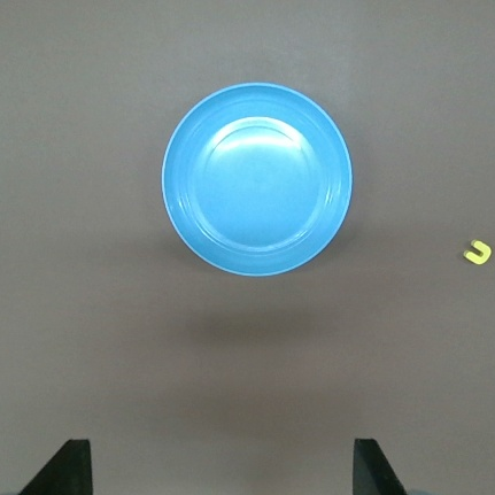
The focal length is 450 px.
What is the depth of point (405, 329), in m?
0.528
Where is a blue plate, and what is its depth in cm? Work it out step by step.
Pixel: (256, 172)
Opposite edges: (256, 83), (256, 275)
Size in pixels = 275 − 83 = 192 px
True size ≈ 19.7 cm
Distance from the camera = focal length × true size ÷ size in pixels = 450 × 19.7 ÷ 192 = 46.2 cm
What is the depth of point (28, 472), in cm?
59.6
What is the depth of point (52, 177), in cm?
49.1
